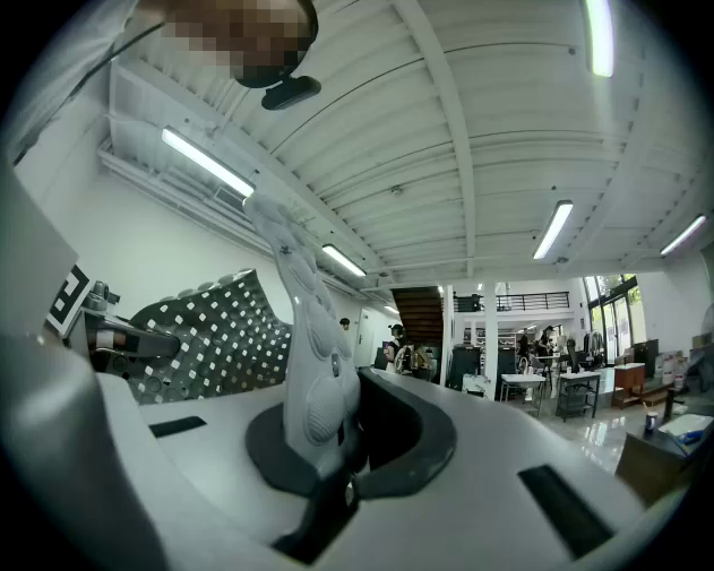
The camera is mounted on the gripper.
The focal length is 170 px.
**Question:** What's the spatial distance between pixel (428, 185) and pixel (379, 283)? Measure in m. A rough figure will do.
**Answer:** A string stretched from pixel (428, 185) to pixel (379, 283) would measure 2.8m.

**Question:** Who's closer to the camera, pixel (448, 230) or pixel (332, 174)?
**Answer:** Comparing pixel (448, 230) and pixel (332, 174), the smaller distance from the camera belongs to pixel (332, 174).

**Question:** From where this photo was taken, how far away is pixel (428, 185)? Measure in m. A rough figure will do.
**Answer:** The z-distance from the camera to pixel (428, 185) is 1.5m.

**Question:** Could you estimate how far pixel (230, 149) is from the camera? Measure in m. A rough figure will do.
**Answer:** Pixel (230, 149) sits 1.2m from the camera.

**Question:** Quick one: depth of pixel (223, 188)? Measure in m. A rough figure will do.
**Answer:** Judging by eye, pixel (223, 188) is 1.5m from the camera.

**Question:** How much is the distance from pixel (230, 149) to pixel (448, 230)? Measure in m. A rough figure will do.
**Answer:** The Euclidean distance from pixel (230, 149) to pixel (448, 230) measures 2.8m.

